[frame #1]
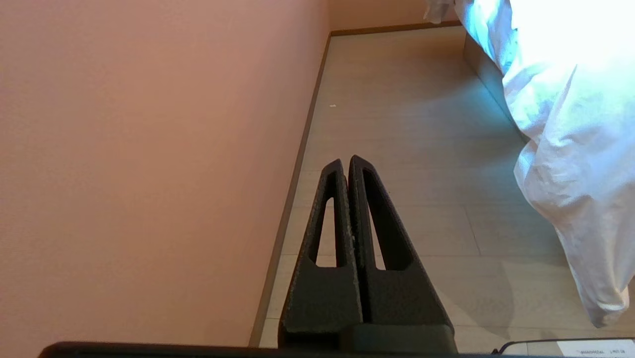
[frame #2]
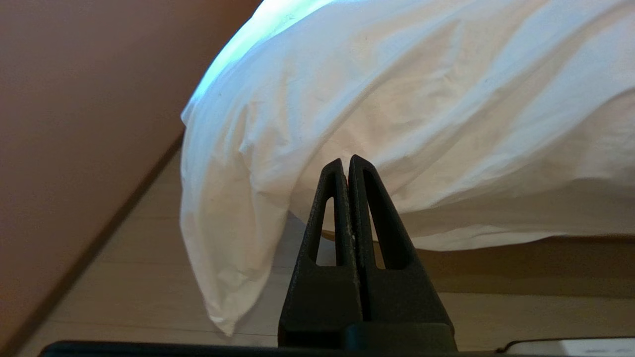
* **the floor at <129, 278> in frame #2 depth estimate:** 949 mm.
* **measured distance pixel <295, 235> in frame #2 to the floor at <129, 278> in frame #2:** 509 mm.
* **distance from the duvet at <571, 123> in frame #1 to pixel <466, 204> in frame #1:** 533 mm.
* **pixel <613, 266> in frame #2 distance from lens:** 767 mm.
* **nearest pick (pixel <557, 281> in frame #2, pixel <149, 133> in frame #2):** Pixel <557, 281> in frame #2.
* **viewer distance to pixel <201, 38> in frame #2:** 1755 mm.
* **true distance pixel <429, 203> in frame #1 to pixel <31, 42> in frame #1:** 978 mm.
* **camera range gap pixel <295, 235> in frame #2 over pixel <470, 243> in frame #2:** 424 mm.
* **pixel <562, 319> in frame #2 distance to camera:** 709 mm.
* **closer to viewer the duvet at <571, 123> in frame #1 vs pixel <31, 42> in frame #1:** Pixel <31, 42> in frame #1.
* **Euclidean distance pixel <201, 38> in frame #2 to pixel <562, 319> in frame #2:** 1924 mm.
